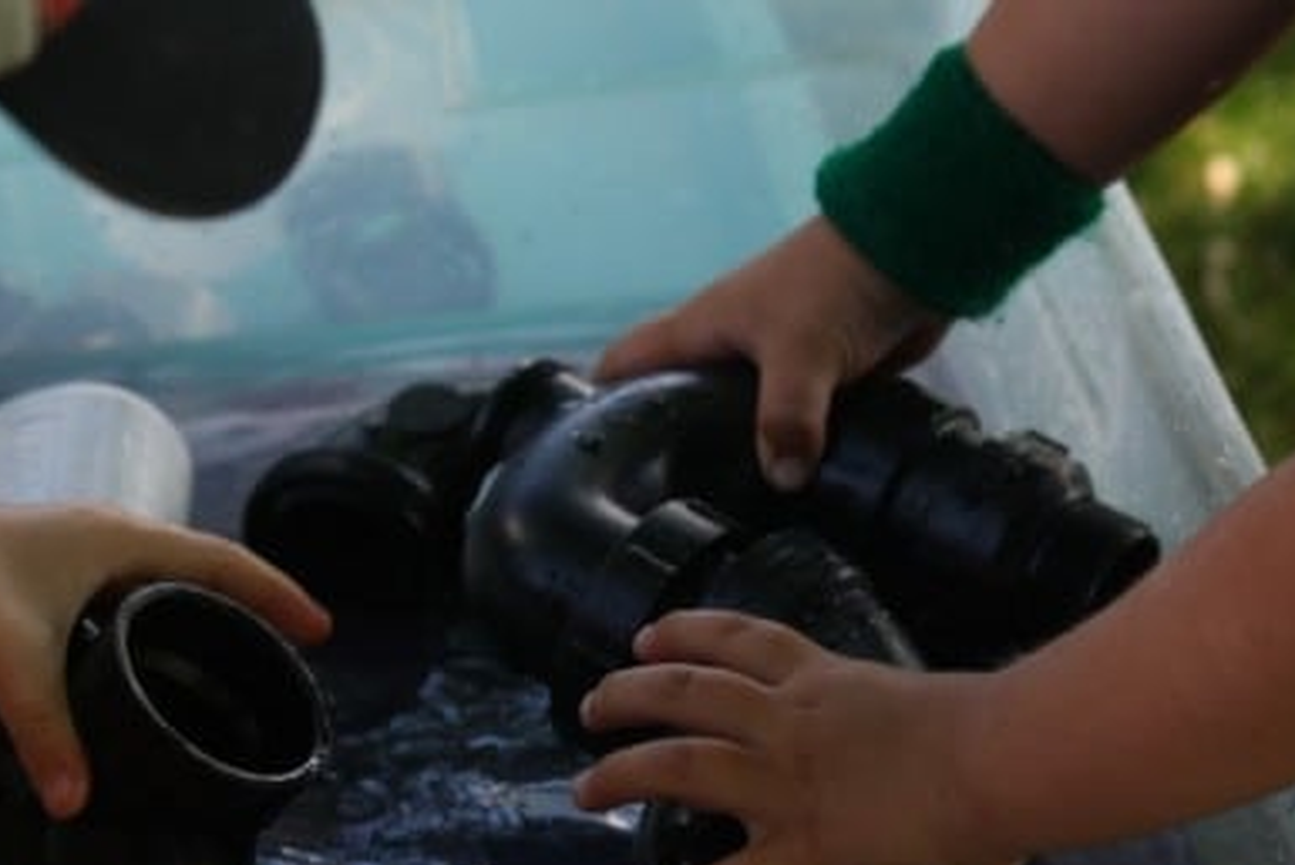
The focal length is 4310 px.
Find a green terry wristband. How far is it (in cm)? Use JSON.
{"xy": [953, 193], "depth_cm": 119.0}
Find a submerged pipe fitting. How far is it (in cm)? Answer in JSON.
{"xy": [136, 846], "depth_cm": 102.6}
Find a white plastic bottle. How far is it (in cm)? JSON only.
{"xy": [18, 472], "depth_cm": 123.2}
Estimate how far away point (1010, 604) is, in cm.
114.1
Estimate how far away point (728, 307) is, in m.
1.218
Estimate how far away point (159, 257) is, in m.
1.426
